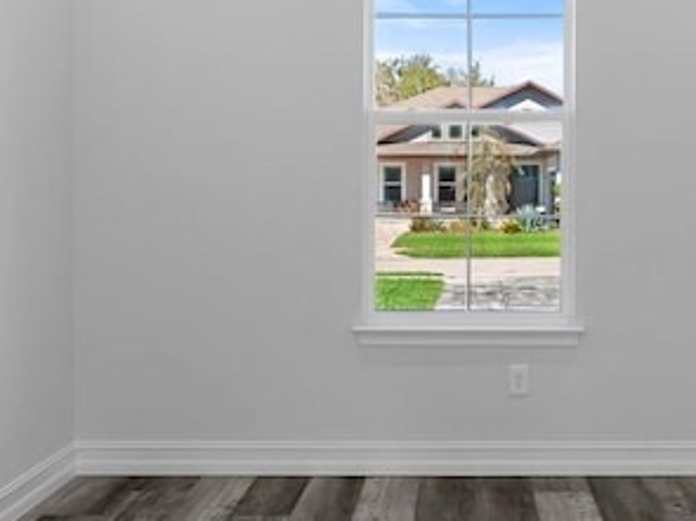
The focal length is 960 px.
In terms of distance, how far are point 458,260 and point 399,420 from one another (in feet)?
2.37

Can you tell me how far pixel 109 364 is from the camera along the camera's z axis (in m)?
4.20

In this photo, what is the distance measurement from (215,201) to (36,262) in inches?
28.5

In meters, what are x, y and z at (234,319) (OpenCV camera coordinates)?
(-0.46, 0.24, 4.12)

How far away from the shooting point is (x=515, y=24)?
4.04 m

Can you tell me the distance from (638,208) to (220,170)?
5.75ft

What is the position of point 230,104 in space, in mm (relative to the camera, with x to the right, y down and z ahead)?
(-485, -653, 4058)

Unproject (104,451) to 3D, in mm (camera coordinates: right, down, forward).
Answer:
(-996, 788, 4223)

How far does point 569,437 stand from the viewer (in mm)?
4005

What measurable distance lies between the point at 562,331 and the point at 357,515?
1.12 metres

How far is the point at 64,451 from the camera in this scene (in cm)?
414

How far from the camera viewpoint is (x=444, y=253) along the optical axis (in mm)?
4159

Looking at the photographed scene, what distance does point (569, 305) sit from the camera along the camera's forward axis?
4.02 meters

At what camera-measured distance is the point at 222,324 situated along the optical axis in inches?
163

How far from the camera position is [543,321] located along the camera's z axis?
405 cm

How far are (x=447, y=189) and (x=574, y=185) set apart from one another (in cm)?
55

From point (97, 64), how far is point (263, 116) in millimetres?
720

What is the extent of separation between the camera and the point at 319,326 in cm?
409
